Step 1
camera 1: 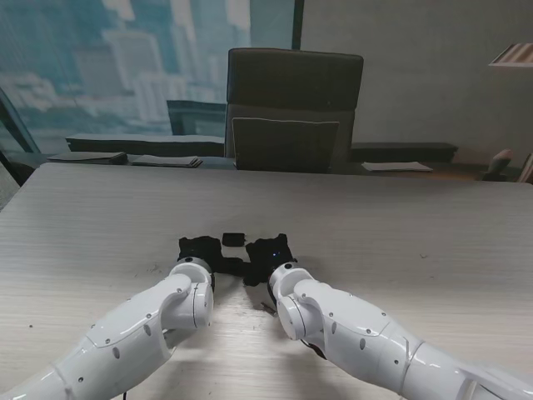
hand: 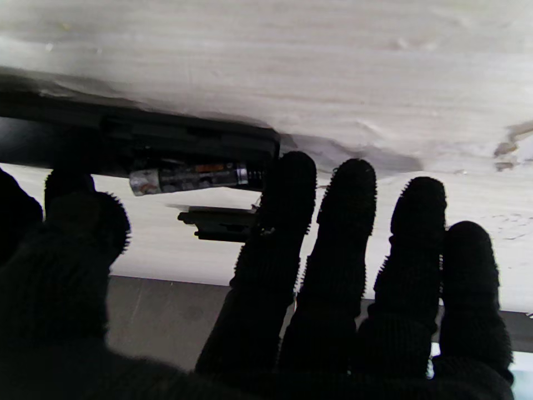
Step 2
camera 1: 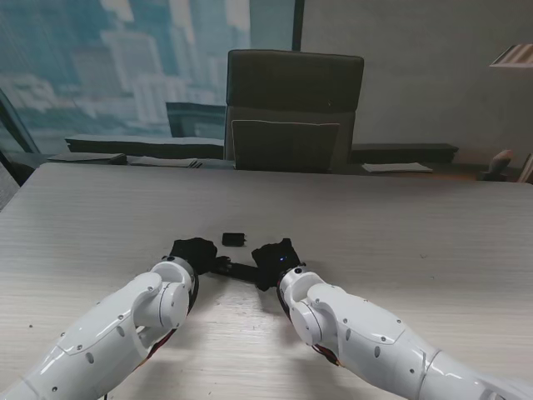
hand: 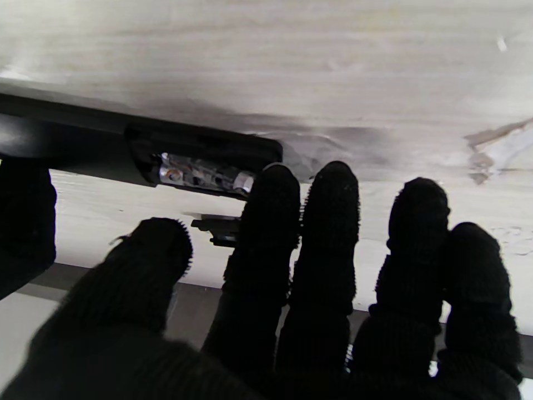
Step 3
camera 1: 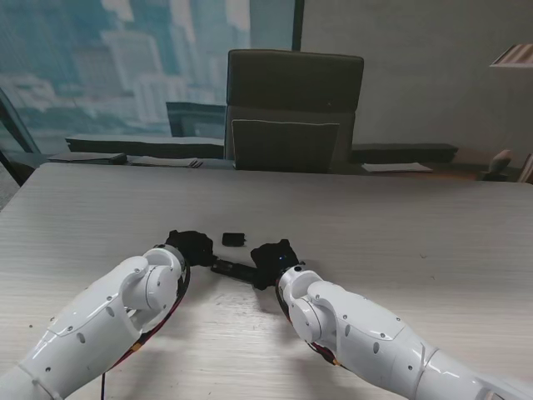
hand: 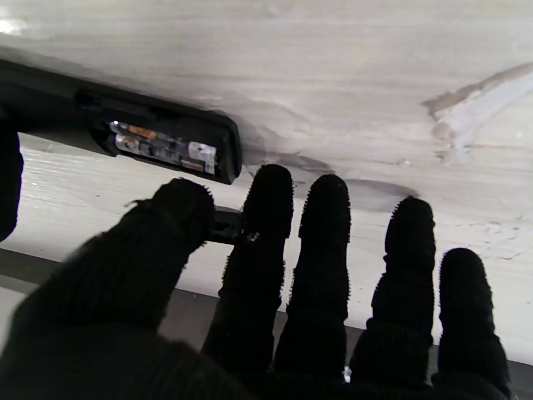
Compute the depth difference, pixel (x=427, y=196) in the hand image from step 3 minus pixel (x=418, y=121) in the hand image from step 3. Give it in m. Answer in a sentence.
Pixel (x=427, y=196) in the hand image from step 3 is farther by 0.029 m.

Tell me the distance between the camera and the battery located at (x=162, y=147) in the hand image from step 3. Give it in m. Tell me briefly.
Depth: 0.121 m.

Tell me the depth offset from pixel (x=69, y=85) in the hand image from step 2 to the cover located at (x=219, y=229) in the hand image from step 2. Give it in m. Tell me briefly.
Depth difference is 0.096 m.

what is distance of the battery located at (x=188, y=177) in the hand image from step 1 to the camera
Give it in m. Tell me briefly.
Approximately 0.110 m.

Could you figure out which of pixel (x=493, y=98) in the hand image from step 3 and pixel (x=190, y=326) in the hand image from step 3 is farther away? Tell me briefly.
Looks like pixel (x=190, y=326) in the hand image from step 3.

